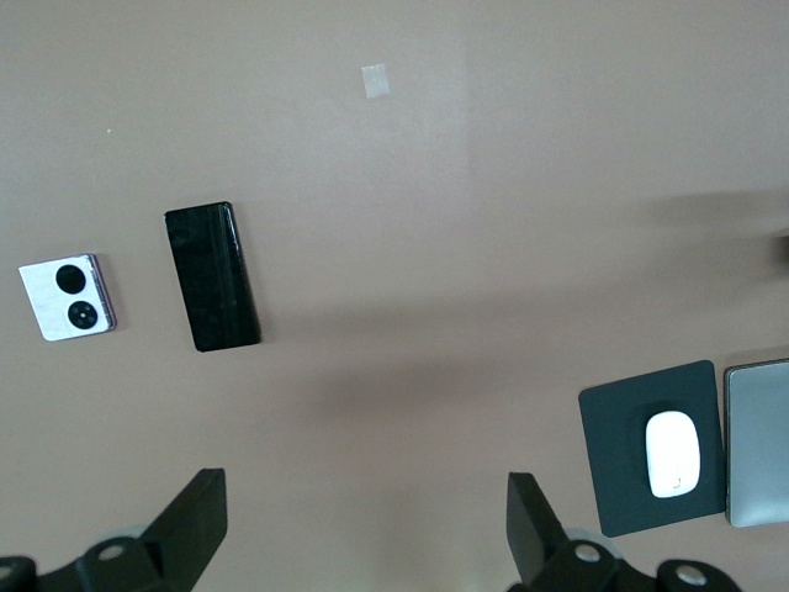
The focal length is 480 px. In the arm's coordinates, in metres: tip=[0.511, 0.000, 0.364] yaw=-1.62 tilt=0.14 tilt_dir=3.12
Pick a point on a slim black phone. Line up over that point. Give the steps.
Slim black phone: at (201, 231)
Where the gripper would land: (387, 280)
Gap right in the picture: about -0.194 m
Gap up in the picture: about 0.060 m
Picture right, in the arm's axes = (cos(yaw), sin(yaw)) = (cos(-1.62), sin(-1.62)) = (-0.049, -0.999)
Picture up, in the arm's axes = (-sin(yaw), cos(yaw)) = (0.999, -0.049)
Move = gap right * picture right + gap up * picture up = -0.194 * (-0.049, -0.999) + 0.060 * (0.999, -0.049) = (0.069, 0.191) m
Goal = tip + move = (0.511, 0.000) + (0.069, 0.191) = (0.580, 0.191) m
Distance to move = sqrt(0.069^2 + 0.191^2) = 0.203 m
Lined up before moving (within 0.02 m)? 0.203 >= 0.02, so no
